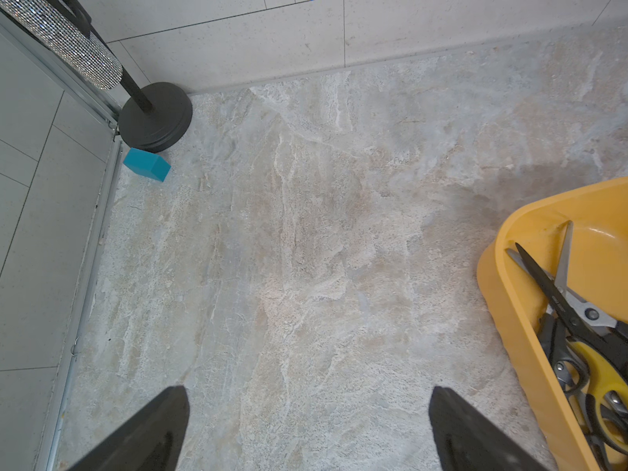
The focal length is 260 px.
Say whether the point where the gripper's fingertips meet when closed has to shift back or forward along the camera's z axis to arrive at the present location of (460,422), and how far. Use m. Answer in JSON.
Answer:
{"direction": "back", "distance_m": 0.022}

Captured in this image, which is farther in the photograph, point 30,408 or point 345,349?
point 30,408

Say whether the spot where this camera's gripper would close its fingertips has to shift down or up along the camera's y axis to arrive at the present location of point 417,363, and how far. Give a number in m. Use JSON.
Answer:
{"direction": "down", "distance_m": 0.062}

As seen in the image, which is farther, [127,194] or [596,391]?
[127,194]

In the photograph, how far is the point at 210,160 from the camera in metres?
0.37

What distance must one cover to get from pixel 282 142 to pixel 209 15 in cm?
17.8

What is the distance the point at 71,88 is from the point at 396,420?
0.59m

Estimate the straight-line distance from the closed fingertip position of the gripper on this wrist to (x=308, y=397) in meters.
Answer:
0.19

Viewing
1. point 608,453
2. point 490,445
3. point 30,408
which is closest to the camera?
point 490,445

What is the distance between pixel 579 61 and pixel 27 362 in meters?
0.75

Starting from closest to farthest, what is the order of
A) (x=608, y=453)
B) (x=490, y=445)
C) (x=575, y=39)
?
(x=490, y=445)
(x=608, y=453)
(x=575, y=39)

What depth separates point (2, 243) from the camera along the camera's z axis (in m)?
0.30

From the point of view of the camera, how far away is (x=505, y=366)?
240mm

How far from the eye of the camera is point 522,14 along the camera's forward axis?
35.9cm

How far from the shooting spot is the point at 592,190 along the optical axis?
0.694 feet

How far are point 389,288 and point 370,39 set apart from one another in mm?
328

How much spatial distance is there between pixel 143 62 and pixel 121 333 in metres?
0.36

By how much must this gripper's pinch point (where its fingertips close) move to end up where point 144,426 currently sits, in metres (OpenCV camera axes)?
(-0.046, -0.005, -0.023)

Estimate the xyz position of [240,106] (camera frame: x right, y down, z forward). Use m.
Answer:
(-0.108, -0.176, 0.391)

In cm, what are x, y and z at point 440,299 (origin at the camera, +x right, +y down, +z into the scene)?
(12.9, 6.1, 26.6)

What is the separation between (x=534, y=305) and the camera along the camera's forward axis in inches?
9.88

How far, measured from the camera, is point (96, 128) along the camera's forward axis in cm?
42.0

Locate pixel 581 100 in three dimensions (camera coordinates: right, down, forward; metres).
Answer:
(0.310, -0.146, 0.314)

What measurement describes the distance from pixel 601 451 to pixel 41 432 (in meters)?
0.57

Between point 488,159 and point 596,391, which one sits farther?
point 488,159

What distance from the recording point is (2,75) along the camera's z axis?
321 millimetres

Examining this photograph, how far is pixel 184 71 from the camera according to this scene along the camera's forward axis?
0.41 metres
